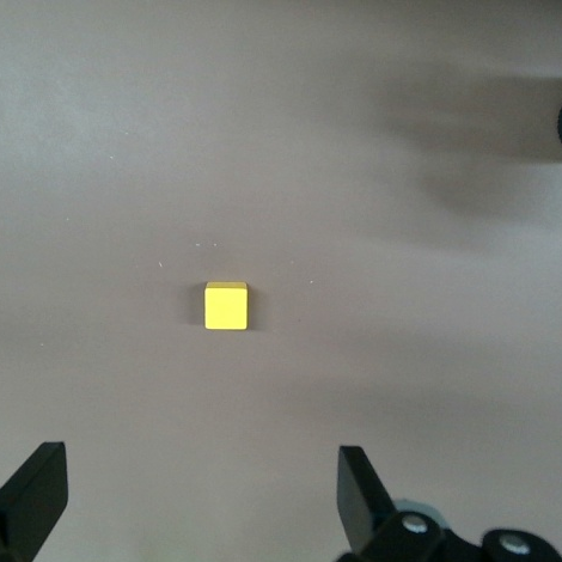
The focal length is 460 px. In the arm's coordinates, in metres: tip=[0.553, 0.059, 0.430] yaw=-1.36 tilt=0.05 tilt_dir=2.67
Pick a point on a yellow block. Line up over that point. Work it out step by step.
Yellow block: pixel (225, 298)
Spot straight below the gripper: (234, 289)
Gap right in the picture: about -0.011 m
Gap up in the picture: about -0.010 m
Picture right, in the arm's axes = (cos(yaw), sin(yaw)) = (cos(-1.36), sin(-1.36)) = (0.209, -0.978)
Picture up, in the arm's axes = (-sin(yaw), cos(yaw)) = (0.978, 0.209)
Move = gap right * picture right + gap up * picture up = -0.011 * (0.209, -0.978) + (-0.010) * (0.978, 0.209) = (-0.012, 0.009) m
Target = tip + move = (0.553, 0.059) + (-0.012, 0.009) = (0.541, 0.068) m
Length of the move = sqrt((-0.012)^2 + 0.009^2) = 0.015 m
Lined up before the move (within 0.02 m)? 0.015 < 0.02, so yes
